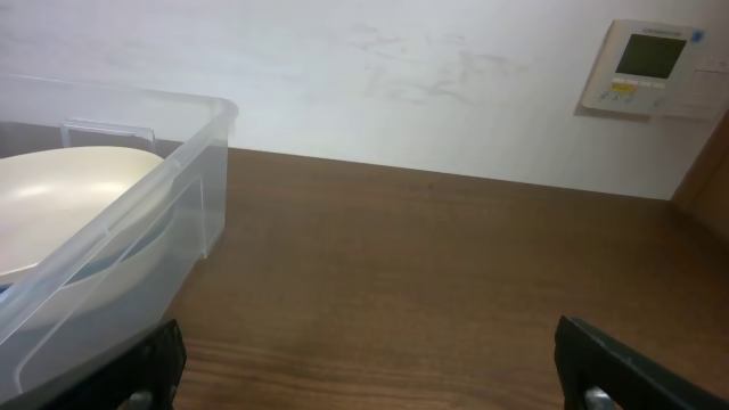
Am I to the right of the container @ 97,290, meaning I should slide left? yes
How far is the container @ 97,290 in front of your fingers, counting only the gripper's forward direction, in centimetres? ~9.7cm
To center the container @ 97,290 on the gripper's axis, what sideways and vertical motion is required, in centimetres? 15.2cm left, 6.1cm down
